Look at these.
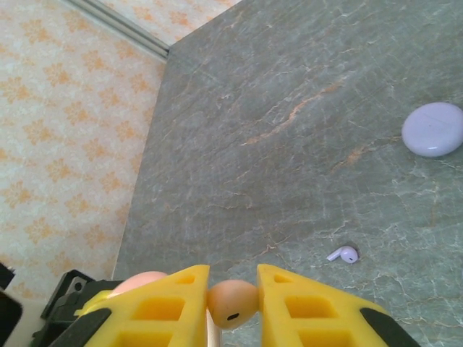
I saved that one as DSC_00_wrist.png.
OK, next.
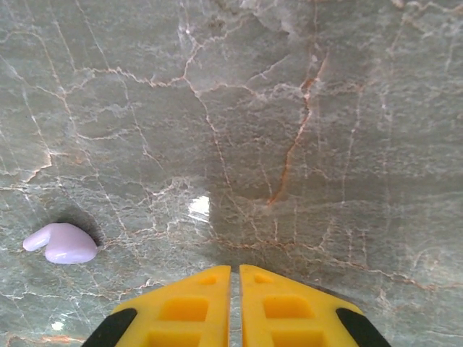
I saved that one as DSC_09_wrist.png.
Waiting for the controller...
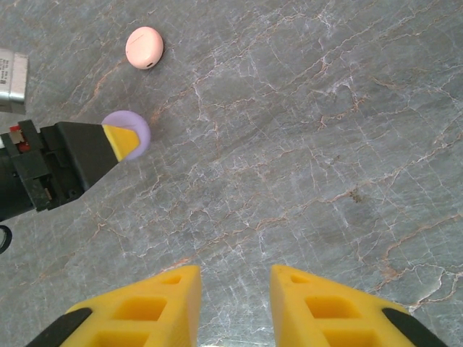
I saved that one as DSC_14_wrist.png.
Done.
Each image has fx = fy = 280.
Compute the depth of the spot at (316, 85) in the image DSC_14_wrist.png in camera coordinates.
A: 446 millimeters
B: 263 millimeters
B

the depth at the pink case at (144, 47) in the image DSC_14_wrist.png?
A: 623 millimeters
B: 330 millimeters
B

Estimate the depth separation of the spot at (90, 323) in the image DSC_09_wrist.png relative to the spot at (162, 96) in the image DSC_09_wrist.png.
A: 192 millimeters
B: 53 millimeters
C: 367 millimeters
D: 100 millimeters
B

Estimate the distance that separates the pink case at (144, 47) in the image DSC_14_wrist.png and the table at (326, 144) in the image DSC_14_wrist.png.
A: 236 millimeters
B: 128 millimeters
A

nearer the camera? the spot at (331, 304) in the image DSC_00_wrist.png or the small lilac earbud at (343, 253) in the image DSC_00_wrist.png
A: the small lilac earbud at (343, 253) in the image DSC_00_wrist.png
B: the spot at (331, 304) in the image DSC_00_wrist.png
B

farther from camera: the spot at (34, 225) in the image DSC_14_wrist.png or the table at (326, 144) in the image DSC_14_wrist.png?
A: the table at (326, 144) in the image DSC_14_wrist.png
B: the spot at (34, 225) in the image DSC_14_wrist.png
B

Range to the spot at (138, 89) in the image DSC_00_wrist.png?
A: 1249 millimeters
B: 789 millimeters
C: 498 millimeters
B

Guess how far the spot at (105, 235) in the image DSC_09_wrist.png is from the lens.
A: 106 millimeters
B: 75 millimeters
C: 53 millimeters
A

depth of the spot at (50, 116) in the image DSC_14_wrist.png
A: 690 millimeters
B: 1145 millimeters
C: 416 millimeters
C

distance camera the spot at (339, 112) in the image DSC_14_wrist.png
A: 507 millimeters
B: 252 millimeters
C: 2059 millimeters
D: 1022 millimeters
B

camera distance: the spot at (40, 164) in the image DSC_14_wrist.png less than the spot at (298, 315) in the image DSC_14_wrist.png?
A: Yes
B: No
B

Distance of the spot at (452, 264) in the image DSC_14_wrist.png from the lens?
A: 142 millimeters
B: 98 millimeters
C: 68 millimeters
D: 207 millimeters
D

